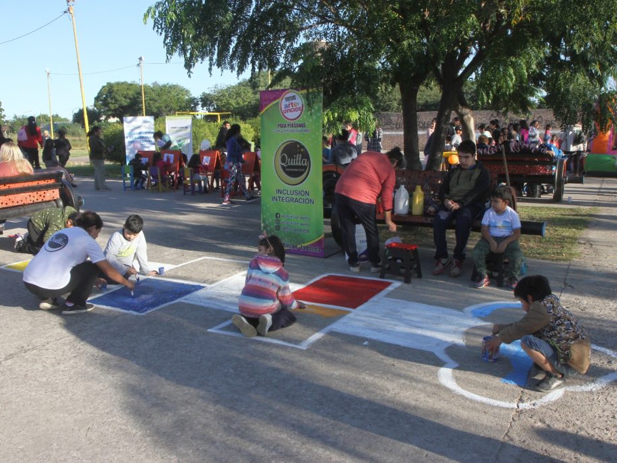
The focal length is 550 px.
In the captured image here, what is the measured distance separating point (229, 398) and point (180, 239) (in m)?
5.78

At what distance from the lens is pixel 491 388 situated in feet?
13.4

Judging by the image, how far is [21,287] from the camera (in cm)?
672

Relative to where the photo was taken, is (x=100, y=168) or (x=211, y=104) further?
(x=211, y=104)

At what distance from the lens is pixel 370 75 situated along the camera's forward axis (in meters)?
7.98

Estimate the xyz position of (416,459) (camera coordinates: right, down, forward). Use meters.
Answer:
(0.63, 1.32, 3.22)

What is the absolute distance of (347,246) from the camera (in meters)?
7.34

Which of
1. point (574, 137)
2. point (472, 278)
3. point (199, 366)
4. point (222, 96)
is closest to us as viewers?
point (199, 366)

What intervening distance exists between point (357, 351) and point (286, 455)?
1619 millimetres

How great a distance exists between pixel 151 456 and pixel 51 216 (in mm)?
5742

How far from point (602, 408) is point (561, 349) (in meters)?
0.47

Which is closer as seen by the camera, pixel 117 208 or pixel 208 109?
pixel 117 208

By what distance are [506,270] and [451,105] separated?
4054 mm

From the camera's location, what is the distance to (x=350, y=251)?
7.30 m

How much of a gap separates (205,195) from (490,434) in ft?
41.1

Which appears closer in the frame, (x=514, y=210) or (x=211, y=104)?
(x=514, y=210)

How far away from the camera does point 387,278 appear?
703 centimetres

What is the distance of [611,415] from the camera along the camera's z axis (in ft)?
12.2

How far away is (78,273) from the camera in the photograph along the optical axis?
550 cm

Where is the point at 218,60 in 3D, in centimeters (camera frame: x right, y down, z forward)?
(-154, -292, 944)

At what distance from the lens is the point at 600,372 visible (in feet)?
14.3

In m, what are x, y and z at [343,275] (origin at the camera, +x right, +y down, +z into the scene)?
(0.45, 0.57, 7.19)

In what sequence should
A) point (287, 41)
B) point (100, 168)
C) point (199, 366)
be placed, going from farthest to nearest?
1. point (100, 168)
2. point (287, 41)
3. point (199, 366)
